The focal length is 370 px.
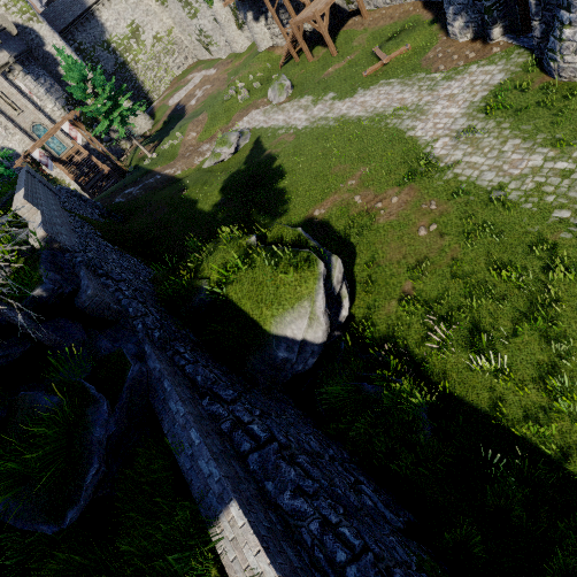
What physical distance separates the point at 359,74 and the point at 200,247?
18.1 m

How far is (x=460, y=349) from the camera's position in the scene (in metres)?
9.48

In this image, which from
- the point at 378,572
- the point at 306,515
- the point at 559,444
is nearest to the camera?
the point at 378,572

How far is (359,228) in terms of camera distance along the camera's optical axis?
567 inches

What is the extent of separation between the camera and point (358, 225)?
14.5m

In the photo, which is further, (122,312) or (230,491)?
(122,312)

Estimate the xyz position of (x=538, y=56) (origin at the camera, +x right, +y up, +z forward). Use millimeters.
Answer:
(10069, 9357, 14538)

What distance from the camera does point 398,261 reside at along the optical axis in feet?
40.4

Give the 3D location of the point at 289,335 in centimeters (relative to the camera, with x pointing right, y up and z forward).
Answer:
(1, -111, 891)

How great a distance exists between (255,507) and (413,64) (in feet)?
73.8

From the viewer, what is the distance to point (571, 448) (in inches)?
285

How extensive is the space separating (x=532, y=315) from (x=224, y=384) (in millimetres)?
7562

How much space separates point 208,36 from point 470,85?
46.7 m

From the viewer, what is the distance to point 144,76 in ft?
177

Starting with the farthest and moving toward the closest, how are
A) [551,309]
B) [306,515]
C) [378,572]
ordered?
[551,309]
[306,515]
[378,572]

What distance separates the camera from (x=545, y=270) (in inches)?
358

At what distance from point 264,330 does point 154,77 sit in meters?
59.6

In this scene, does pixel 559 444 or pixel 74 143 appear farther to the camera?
pixel 74 143

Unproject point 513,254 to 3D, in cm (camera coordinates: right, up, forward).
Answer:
(624, 96, 1021)

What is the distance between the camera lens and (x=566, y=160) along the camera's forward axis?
11.0m

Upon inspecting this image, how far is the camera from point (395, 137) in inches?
657

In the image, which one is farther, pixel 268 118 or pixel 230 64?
pixel 230 64

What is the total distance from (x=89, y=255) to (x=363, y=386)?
891 centimetres
